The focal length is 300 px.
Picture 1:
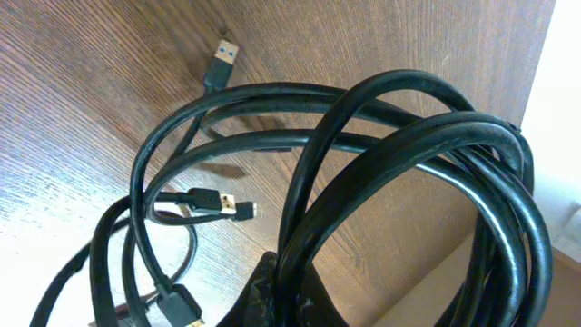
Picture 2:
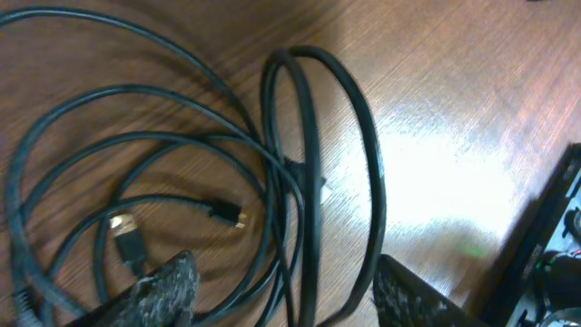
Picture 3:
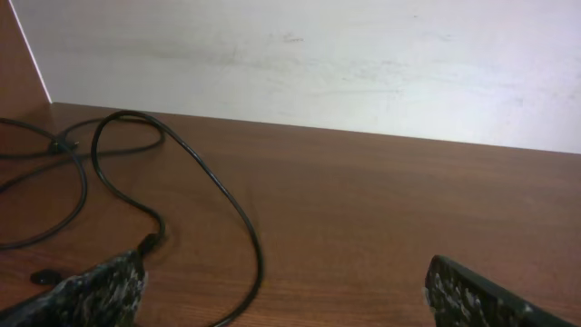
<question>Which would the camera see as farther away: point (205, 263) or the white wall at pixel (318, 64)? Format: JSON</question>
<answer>{"estimate": "white wall at pixel (318, 64)"}</answer>
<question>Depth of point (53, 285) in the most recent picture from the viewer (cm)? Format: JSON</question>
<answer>{"estimate_cm": 26.3}</answer>
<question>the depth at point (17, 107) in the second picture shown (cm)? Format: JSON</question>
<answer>{"estimate_cm": 18.2}</answer>
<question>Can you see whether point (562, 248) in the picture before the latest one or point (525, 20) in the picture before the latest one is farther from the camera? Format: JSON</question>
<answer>{"estimate": "point (525, 20) in the picture before the latest one"}</answer>
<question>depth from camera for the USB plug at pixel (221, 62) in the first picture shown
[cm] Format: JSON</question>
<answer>{"estimate_cm": 19.5}</answer>
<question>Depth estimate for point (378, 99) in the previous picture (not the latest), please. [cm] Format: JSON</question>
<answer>{"estimate_cm": 28.3}</answer>
